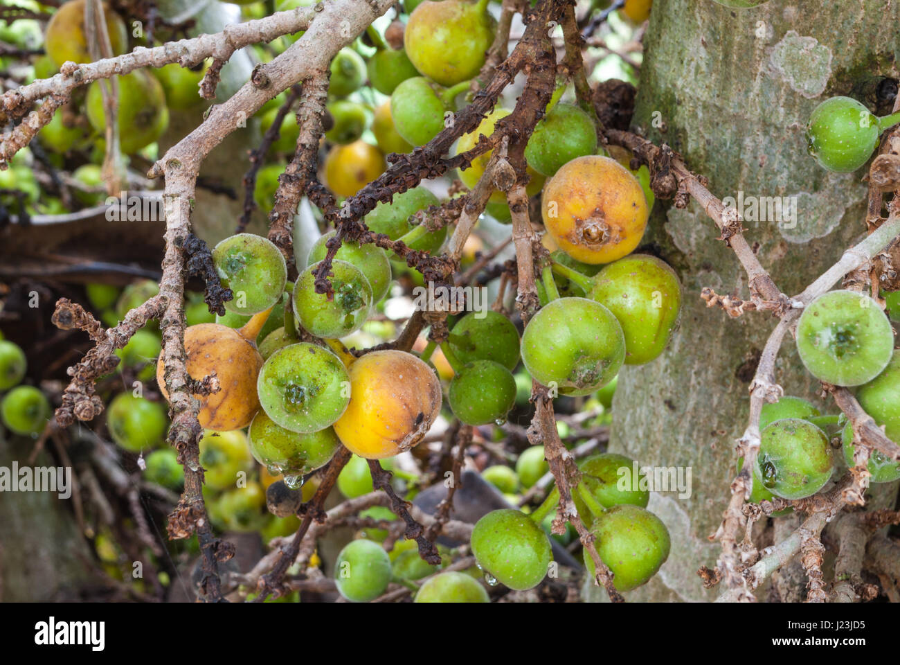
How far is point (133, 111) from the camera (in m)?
0.919
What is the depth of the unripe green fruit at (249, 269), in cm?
68.6
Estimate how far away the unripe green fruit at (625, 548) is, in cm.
71.2
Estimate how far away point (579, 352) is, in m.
0.698
